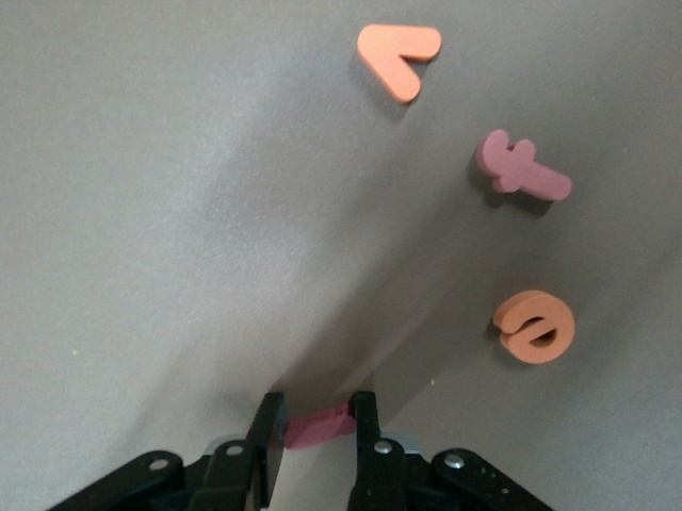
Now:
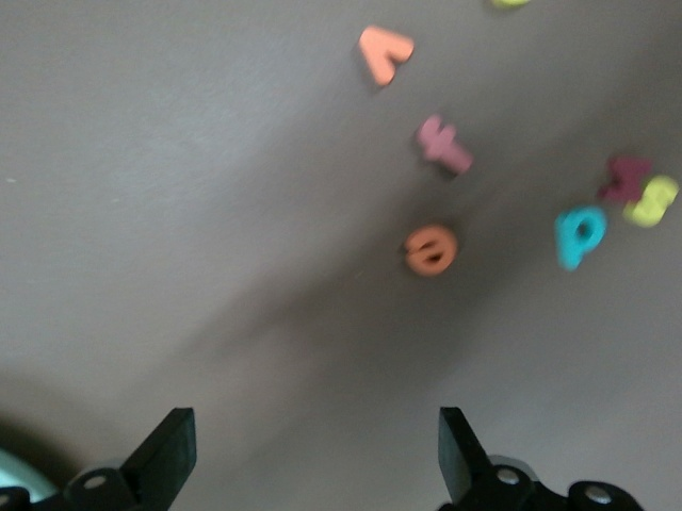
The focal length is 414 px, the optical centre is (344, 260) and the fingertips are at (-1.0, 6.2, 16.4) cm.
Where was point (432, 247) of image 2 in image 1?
[539, 321]
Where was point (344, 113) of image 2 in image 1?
[360, 156]
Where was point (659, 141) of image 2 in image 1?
out of view
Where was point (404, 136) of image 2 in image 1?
[457, 169]
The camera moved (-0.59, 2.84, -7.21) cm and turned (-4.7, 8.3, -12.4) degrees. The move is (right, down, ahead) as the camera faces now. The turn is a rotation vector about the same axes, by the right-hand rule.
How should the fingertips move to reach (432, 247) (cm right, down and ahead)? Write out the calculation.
Same point in image 1: (539, 321)
Lens distortion: small
With the camera's turn undone = (539, 321) rotated by (4.7, -8.3, 12.4) degrees = (456, 316)
Disparity in y = 316 − 247 = 69 px
Pixels from centre = 316 − 260 = 56 px
Depth = (focal length × move down − pixels from centre × move ahead) ÷ disparity = (414 × 2.84 − 56 × (-7.21)) ÷ 69 = (1175.76 − (-403.76)) ÷ 69 = 1579.52 ÷ 69 = 22.9 cm
Right of the camera = (x − centre x) × depth ÷ focal length = (432 − 344) × 22.9 ÷ 414 = 4.9 cm
Down from the camera = (y − centre y) × depth ÷ focal length = (247 − 260) × 22.9 ÷ 414 = -0.7 cm
Offset = (right, down, depth) − fingertips = (4.9, -0.7, 22.9) − (-1.0, 6.2, 16.4) = (5.9, -6.9, 6.5) cm
Is that point where the fingertips would close? no
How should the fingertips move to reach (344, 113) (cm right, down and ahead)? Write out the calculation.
Same point in image 1: (360, 156)
Lens distortion: small
With the camera's turn undone = (360, 156) rotated by (4.7, -8.3, 12.4) degrees = (326, 119)
Disparity in x = 326 − 344 = -18 px
Pixels from centre = 326 − 344 = -18 px
Depth = (focal length × move right − pixels from centre × move ahead) ÷ disparity = (414 × (-0.59) − (-18) × (-7.21)) ÷ (-18) = (-244.26 − 129.78) ÷ (-18) = -374.04 ÷ (-18) = 20.8 cm
Right of the camera = (x − centre x) × depth ÷ focal length = (344 − 344) × 20.8 ÷ 414 = 0.0 cm
Down from the camera = (y − centre y) × depth ÷ focal length = (113 − 260) × 20.8 ÷ 414 = -7.4 cm
Offset = (right, down, depth) − fingertips = (0.0, -7.4, 20.8) − (-1.0, 6.2, 16.4) = (1.0, -13.6, 4.4) cm
Is that point where the fingertips would close? no
